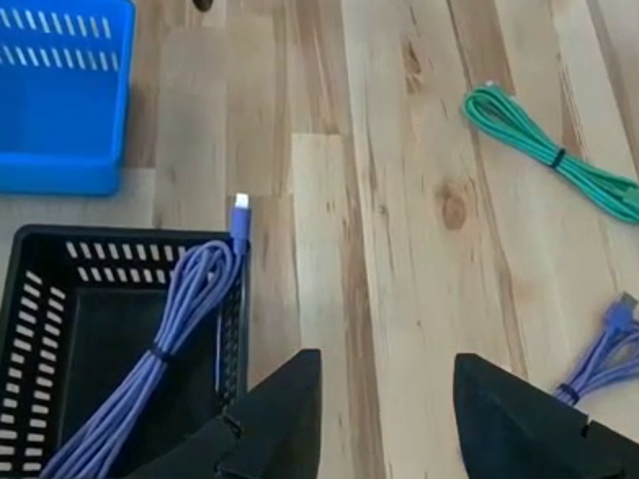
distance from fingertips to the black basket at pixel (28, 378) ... 9in.
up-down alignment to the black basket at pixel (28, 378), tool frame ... Down: 3in.
